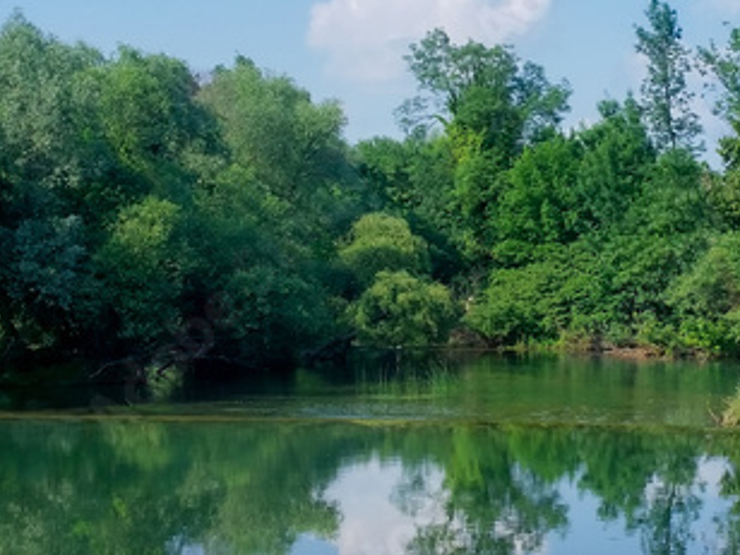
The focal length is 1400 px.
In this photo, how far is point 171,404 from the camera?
22338 millimetres

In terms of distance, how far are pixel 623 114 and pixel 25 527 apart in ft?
117

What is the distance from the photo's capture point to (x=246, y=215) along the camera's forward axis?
101ft

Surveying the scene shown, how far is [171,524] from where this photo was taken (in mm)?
12779

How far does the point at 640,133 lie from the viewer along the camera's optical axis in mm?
45113

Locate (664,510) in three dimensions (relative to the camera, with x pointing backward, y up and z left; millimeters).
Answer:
(-13416, -2205, -2811)

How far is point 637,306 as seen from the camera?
3970 centimetres

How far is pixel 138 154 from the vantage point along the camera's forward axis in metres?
31.4

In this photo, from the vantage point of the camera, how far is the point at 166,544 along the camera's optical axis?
1198 cm

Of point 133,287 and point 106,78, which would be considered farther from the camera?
point 106,78

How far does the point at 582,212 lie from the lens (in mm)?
44025

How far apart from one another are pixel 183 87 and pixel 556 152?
46.5ft

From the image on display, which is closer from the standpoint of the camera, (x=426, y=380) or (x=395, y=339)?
(x=426, y=380)

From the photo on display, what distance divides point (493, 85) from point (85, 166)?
2761 cm

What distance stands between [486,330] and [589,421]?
20485 millimetres

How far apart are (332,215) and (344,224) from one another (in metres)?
1.10

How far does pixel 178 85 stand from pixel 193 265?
923cm

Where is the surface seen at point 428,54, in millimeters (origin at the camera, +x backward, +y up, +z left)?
(-54294, 8750, -2323)

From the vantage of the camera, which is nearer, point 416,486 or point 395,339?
point 416,486

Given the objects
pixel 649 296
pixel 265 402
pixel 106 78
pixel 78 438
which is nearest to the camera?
pixel 78 438

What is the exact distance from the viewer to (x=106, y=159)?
2797 centimetres

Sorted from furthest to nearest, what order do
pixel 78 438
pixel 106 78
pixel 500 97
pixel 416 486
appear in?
pixel 500 97 → pixel 106 78 → pixel 78 438 → pixel 416 486

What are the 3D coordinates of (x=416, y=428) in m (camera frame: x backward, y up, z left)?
(-19.24, -2.03, -0.65)
